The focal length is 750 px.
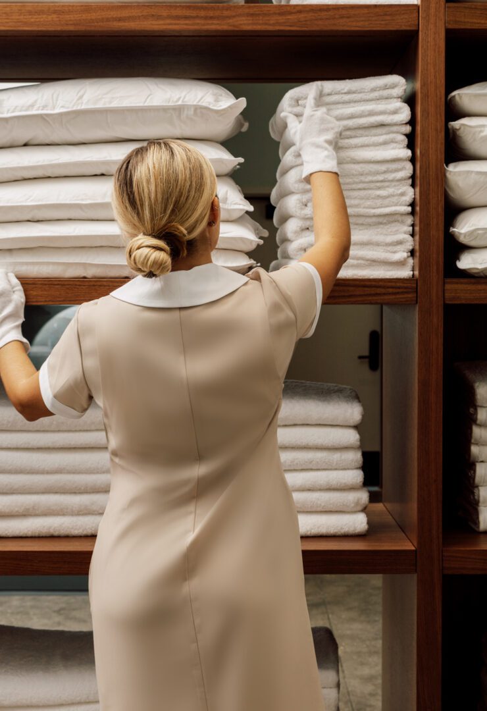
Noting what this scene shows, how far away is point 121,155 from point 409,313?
599 mm

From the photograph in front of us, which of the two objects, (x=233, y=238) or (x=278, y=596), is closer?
(x=278, y=596)

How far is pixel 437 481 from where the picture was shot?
1319 mm

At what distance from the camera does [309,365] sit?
466 centimetres

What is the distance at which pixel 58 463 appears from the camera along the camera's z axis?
4.69 ft

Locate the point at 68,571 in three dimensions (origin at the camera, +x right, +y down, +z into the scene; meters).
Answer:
(-0.31, 0.38, 1.33)

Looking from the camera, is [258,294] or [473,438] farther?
[473,438]

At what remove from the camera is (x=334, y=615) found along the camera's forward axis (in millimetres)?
3238

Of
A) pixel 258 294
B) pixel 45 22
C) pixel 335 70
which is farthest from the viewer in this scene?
pixel 335 70

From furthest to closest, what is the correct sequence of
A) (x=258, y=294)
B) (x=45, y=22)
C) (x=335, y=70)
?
(x=335, y=70) > (x=45, y=22) > (x=258, y=294)

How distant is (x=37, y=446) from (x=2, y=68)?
30.1 inches

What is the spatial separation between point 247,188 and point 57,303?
2.17 meters

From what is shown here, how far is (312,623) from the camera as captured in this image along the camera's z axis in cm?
320

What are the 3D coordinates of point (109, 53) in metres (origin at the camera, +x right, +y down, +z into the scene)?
(-0.25, -0.56, 1.39)

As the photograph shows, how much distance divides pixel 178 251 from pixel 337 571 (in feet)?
2.22

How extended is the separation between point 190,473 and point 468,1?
0.96m

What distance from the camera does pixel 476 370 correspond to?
4.96 ft

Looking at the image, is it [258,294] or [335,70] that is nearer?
[258,294]

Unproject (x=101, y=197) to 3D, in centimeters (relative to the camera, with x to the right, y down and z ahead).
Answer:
(-25, -28, 132)

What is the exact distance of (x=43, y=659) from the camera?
1578 mm

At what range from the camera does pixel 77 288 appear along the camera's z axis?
1291 mm

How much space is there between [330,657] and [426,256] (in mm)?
858

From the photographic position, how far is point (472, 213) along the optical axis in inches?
52.1
